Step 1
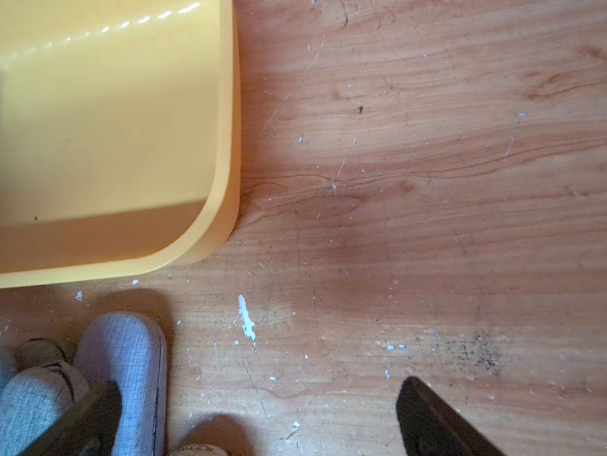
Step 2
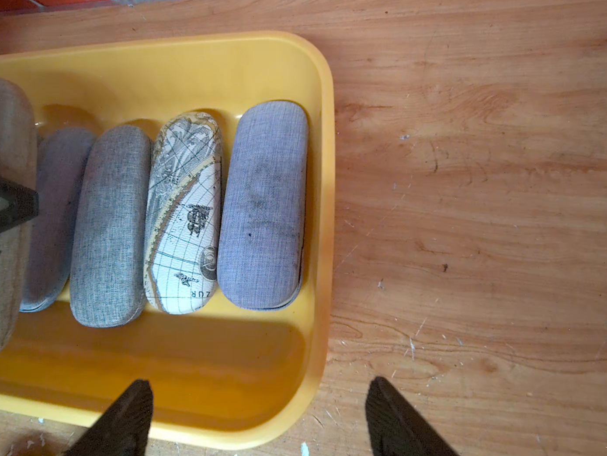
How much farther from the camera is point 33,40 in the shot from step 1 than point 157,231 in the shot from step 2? 47 millimeters
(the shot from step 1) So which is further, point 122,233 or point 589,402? point 122,233
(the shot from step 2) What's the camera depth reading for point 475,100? approx. 271 millimeters
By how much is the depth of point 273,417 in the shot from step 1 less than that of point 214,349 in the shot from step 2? 38 millimeters
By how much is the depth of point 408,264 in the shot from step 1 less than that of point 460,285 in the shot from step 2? 31 millimeters
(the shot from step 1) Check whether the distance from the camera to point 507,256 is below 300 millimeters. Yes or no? yes
